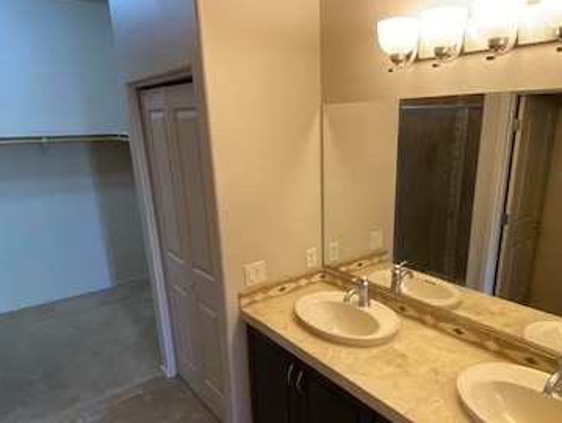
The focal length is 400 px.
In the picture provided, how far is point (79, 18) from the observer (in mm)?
4133

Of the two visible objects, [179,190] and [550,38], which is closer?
[550,38]

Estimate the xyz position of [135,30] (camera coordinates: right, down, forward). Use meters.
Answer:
(-0.74, -0.94, 2.29)

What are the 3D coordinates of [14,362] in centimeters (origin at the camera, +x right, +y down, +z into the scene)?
(-206, 121, 324)

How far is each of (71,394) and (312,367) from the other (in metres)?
2.08

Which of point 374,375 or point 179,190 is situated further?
point 179,190

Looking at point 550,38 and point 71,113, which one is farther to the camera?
point 71,113

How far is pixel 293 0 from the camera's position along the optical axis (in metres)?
2.00

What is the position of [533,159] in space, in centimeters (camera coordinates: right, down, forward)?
(95, -19, 142)

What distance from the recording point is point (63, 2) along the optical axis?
4038mm

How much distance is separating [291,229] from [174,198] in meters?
0.77

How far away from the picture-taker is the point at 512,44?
1356mm

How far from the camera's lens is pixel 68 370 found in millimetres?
3092

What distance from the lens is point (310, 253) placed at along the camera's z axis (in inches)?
88.4

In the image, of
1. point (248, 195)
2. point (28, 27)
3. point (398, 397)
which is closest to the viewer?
point (398, 397)

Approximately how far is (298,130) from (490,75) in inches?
36.8

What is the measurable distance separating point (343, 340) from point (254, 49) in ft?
4.44

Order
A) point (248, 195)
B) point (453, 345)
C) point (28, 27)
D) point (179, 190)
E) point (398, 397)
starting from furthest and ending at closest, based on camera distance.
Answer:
1. point (28, 27)
2. point (179, 190)
3. point (248, 195)
4. point (453, 345)
5. point (398, 397)

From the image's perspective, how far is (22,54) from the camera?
3906 mm

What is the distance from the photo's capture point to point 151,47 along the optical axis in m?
2.16

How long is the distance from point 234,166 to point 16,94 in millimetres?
3033

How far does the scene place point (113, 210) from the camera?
4.67 m

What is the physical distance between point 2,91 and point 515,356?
4.41 m
